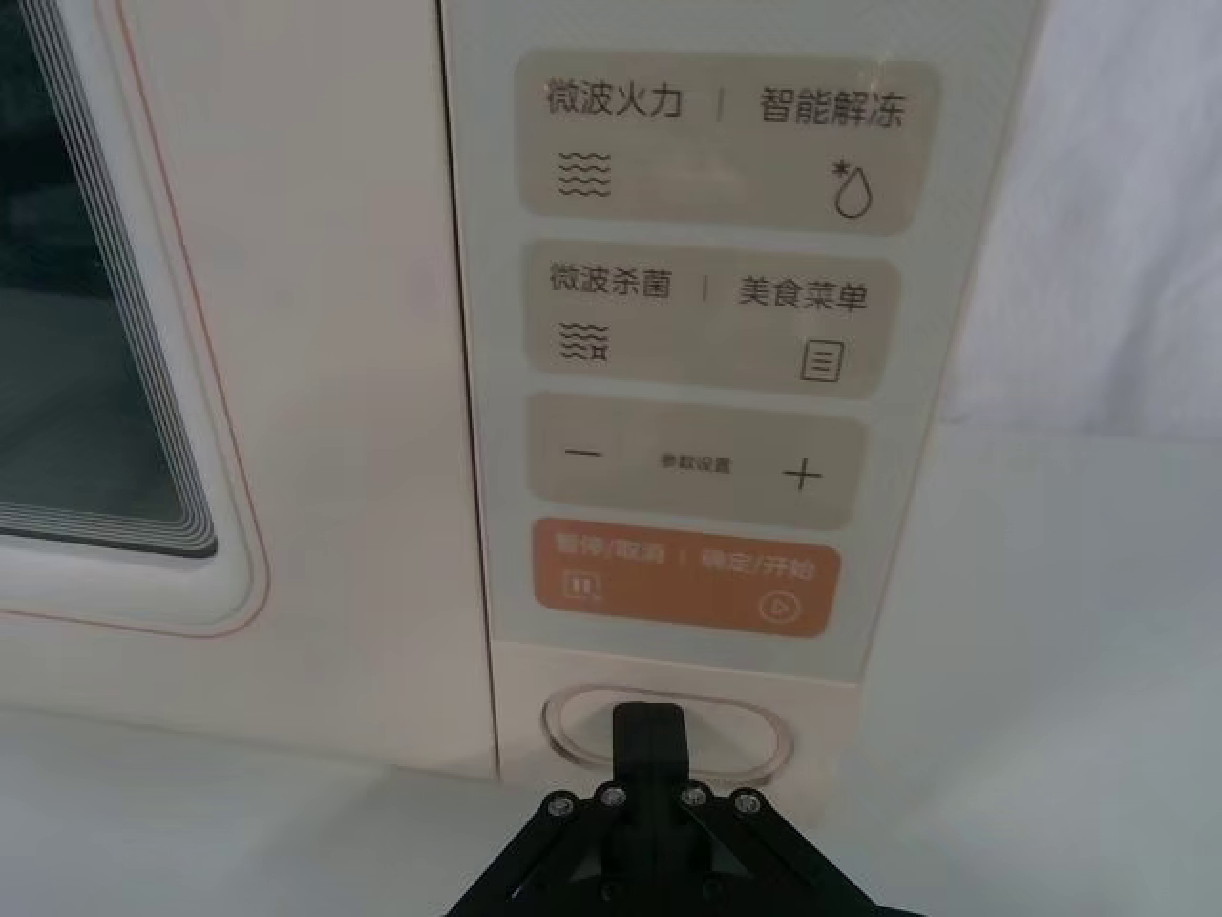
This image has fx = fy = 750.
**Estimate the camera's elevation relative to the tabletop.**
7.2 inches

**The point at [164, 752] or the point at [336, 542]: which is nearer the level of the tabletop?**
the point at [164, 752]

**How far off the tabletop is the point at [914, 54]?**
7.1 inches

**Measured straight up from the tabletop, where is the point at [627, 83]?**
6.9 inches

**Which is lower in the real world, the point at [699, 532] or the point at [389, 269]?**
the point at [699, 532]

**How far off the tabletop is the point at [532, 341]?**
5.3 inches

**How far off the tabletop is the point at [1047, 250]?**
3.1 inches

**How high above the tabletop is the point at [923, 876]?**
0.0 inches

